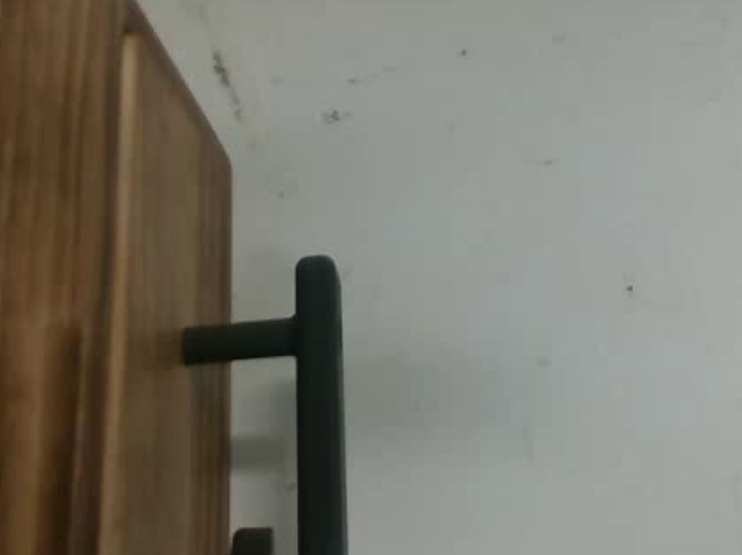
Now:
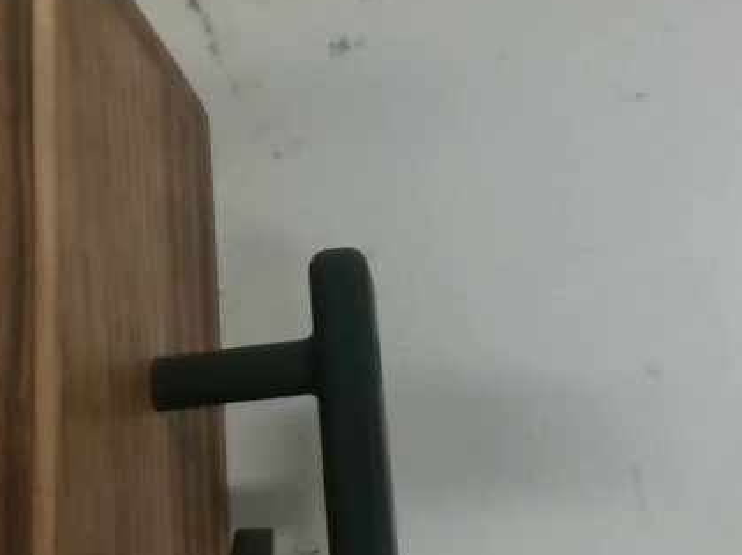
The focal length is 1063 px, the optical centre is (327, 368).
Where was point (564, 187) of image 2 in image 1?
[490, 228]
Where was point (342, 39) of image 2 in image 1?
[334, 112]
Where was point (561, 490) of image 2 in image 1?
[474, 446]
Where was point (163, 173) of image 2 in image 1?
[196, 202]
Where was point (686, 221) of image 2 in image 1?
[575, 256]
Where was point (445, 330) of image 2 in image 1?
[397, 328]
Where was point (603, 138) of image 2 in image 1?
[520, 194]
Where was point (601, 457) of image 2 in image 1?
[504, 423]
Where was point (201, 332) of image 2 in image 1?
[217, 316]
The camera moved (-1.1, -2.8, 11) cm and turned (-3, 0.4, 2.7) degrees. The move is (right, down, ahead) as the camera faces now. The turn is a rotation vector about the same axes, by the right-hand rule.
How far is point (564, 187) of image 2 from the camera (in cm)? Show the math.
Same point in image 1: (490, 228)
Lens distortion: small
Corrected for the turn = (490, 228) rotated by (3, -0.4, -2.7) degrees = (476, 164)
Disparity in x = 476 - 564 = -88 px
Pixels from centre = 476 - 327 = 149 px
Depth = (focal length * move right - pixels from centre * move ahead) / disparity = (1063 * (-1.1) - 149 * 11) / (-88) = (-1169.3 - 1639) / (-88) = -2808.3 / (-88) = 31.9 cm
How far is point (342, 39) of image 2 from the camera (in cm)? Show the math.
Same point in image 1: (334, 112)
Lens distortion: small
Corrected for the turn = (334, 112) rotated by (3, -0.4, -2.7) degrees = (313, 52)
Disparity in x = 313 - 342 = -29 px
Pixels from centre = 313 - 327 = -14 px
Depth = (focal length * move right - pixels from centre * move ahead) / disparity = (1063 * (-1.1) - (-14) * 11) / (-29) = (-1169.3 - (-154)) / (-29) = -1015.3 / (-29) = 35.0 cm
